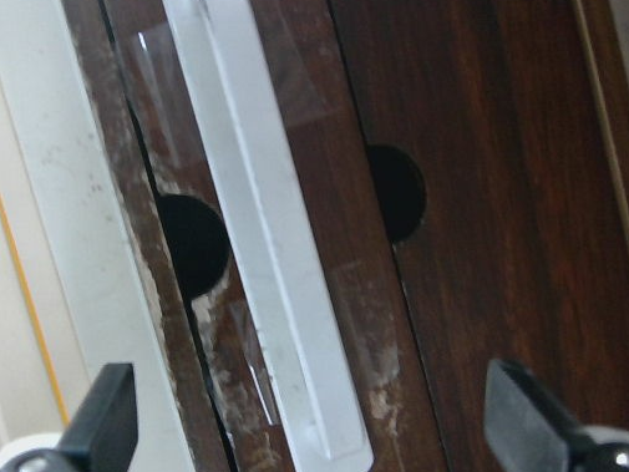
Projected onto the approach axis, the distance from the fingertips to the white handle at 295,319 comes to 25 mm.
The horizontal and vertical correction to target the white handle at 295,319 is 3 mm to the left and 1 mm up.
